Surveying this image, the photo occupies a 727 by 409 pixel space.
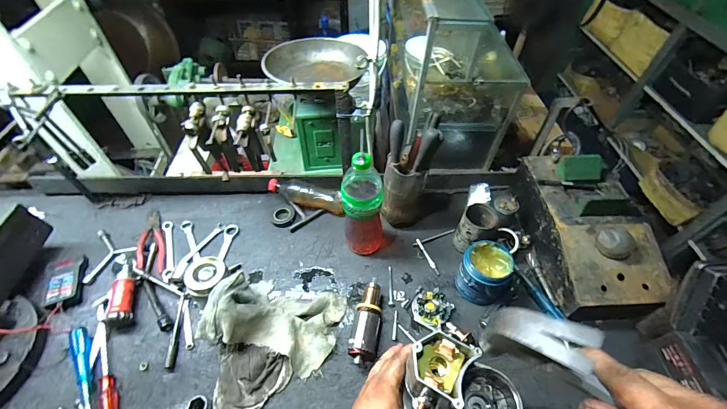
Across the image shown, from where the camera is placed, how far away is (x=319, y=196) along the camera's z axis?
0.79 meters

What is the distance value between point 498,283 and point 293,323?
1.268ft

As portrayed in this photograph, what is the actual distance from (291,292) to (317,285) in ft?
0.18

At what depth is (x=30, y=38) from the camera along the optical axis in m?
0.74

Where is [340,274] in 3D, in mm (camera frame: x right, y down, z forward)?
(-49, 151, 722)

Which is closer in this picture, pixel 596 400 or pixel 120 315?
pixel 596 400

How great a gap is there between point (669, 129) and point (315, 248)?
172.2 cm

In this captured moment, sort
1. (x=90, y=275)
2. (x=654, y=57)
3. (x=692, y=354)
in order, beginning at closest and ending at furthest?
(x=692, y=354)
(x=90, y=275)
(x=654, y=57)

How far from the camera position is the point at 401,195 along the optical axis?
27.88 inches

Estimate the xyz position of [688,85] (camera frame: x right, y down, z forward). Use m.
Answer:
(1.298, -0.474, 1.331)

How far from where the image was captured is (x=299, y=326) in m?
0.62

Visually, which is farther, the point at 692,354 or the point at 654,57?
the point at 654,57

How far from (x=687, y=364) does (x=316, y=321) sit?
1.943ft

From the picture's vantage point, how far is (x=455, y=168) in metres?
0.91

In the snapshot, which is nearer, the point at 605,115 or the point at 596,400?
the point at 596,400

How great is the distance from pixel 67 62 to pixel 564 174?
1227mm

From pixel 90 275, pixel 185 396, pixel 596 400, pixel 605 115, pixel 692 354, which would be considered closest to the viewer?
pixel 596 400

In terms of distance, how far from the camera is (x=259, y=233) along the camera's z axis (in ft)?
2.59

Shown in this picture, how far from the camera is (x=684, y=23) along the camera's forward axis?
1.27m

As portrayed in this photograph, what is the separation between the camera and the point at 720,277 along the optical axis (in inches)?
15.75

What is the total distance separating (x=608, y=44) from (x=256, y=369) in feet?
6.87

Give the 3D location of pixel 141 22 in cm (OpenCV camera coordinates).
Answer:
(-150.6, -123.6, 226.0)

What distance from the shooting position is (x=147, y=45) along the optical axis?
2.29 meters
